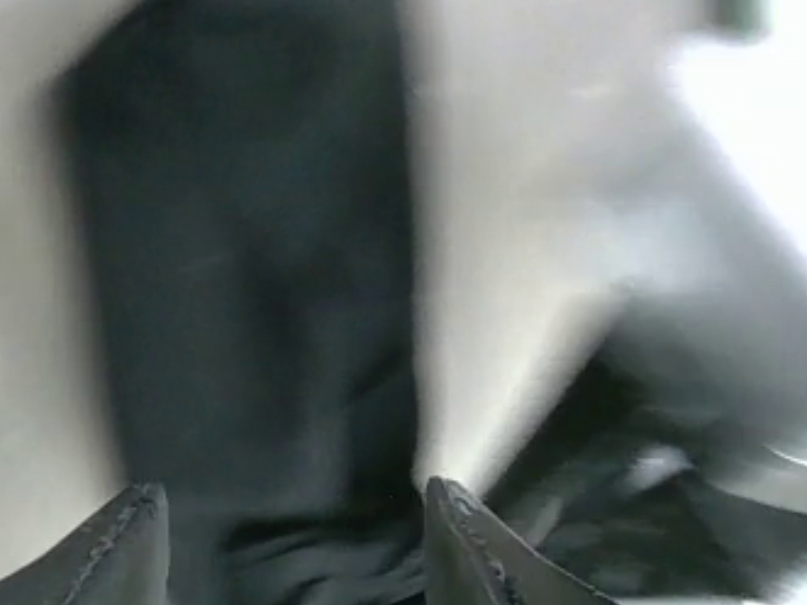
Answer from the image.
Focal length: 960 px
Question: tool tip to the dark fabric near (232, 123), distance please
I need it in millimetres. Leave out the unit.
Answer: 94

